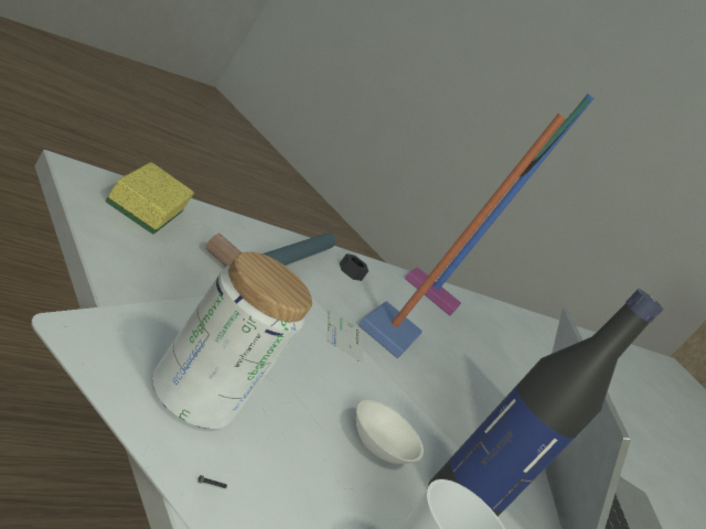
1. How far is the nut at <353, 267> away from point <210, 354>, in inches? Roughly is fine.
22 inches
2. For the jar at <232, 341> and point <420, 453>, which is farther from the camera?
point <420, 453>
3. Find the depth of the bowl at <387, 433>. Answer in inches. Roughly is fine.
34 inches
4. From the camera, how far is the nut at <353, 267>, in inches? Roughly is fine.
46 inches
5. Find the depth of the bottle at <545, 410>. Answer in inches. Roughly is fine.
30 inches
6. What distance separates point <549, 417> from the camera, in inches? Roughly is fine.
29 inches
7. I want to know how far the jar at <232, 341> is from the bowl at <387, 433>. Answer in inches. Roughly is fine.
11 inches
8. which one is more distant point <407, 310> or point <210, 354>
point <407, 310>
